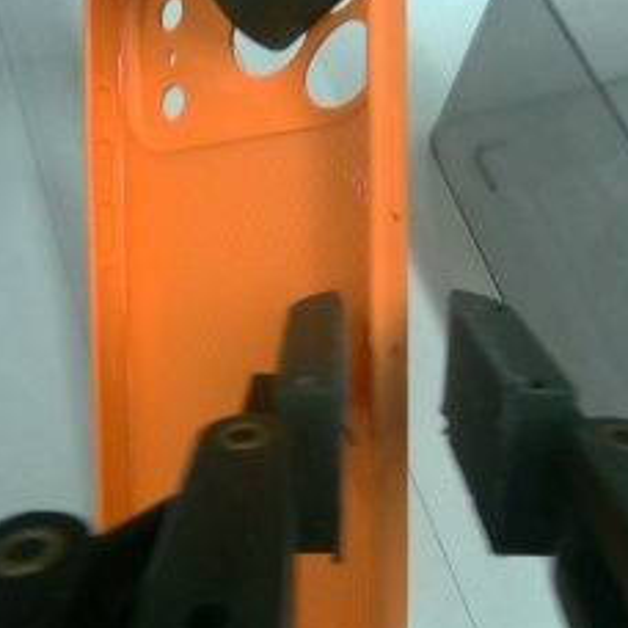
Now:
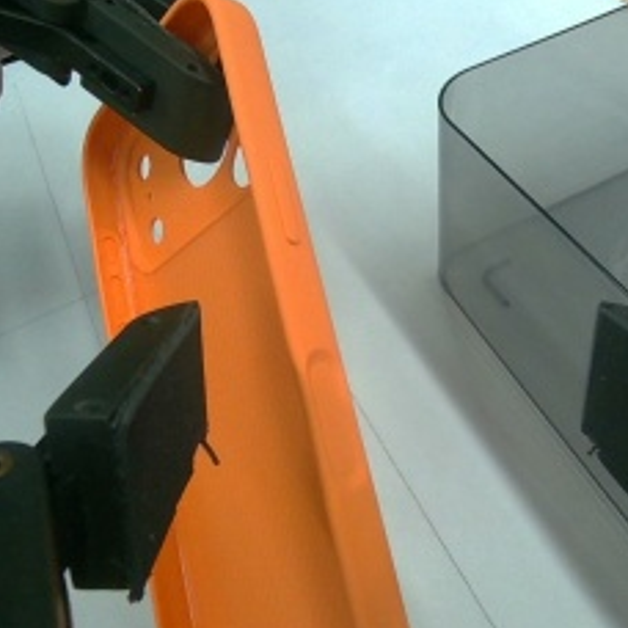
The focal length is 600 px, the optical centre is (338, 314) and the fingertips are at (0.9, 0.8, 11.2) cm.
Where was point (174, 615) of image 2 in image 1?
[115, 451]
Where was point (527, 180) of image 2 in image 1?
[546, 58]
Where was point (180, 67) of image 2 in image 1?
out of view
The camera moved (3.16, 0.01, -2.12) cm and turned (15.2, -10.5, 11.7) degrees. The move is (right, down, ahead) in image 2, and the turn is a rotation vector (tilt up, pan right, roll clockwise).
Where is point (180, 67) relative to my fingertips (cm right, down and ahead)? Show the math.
Match in image 1: out of view, so can't triangulate
Depth ≈ 14.2 cm
Right of the camera = (x − centre x) × depth ÷ focal length = (180 − 338) × 14.2 ÷ 600 = -3.7 cm
Down from the camera = (y − centre y) × depth ÷ focal length = (67 − 314) × 14.2 ÷ 600 = -5.8 cm
Offset = (right, down, depth) − fingertips = (-3.7, -5.8, 14.2) − (0.9, 0.8, 11.2) = (-4.6, -6.6, 3.0) cm
Would the fingertips close on that exact spot? no
